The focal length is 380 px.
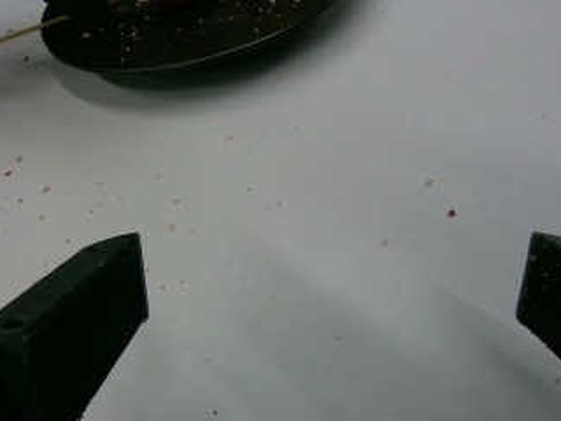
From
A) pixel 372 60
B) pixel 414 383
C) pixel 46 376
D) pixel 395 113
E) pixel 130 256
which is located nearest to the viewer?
pixel 46 376

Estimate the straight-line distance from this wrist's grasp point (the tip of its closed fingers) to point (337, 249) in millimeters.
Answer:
25

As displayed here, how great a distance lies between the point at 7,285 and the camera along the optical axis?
0.510ft

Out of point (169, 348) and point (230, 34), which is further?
point (230, 34)

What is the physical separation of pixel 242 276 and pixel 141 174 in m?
0.076

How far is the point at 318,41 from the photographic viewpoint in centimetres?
21.2

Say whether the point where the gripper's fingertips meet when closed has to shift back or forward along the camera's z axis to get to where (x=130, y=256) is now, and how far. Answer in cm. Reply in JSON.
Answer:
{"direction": "back", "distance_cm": 2.8}

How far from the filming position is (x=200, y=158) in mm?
176

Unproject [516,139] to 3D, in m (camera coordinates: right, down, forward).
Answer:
(0.094, -0.028, 0.147)

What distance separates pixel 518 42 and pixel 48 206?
0.771 feet

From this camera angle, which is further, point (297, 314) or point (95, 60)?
point (95, 60)

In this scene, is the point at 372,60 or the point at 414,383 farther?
the point at 372,60

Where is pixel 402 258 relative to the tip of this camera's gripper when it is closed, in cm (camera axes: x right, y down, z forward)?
(2.8, 1.0, 1.6)

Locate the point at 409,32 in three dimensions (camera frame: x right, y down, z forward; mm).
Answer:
(69, -95, 201)

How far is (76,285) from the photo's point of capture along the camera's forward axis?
0.220 ft

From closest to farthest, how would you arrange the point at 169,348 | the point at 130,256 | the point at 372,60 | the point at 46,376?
the point at 46,376 → the point at 130,256 → the point at 169,348 → the point at 372,60

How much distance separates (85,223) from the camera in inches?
6.55

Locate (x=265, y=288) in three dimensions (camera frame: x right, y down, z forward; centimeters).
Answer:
(-0.5, 2.7, 13.2)

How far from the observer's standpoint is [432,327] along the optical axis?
11.3 centimetres

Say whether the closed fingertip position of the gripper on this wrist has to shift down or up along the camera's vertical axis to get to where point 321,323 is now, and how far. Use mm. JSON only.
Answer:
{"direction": "down", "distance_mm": 30}

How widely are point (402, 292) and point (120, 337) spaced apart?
84mm

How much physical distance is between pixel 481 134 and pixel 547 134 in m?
0.024

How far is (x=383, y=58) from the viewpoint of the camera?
7.57 inches

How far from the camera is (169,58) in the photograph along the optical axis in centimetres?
19.1

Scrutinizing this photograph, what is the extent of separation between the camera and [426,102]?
0.168 metres

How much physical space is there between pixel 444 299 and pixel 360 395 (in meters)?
0.039

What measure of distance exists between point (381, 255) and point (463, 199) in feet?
0.125
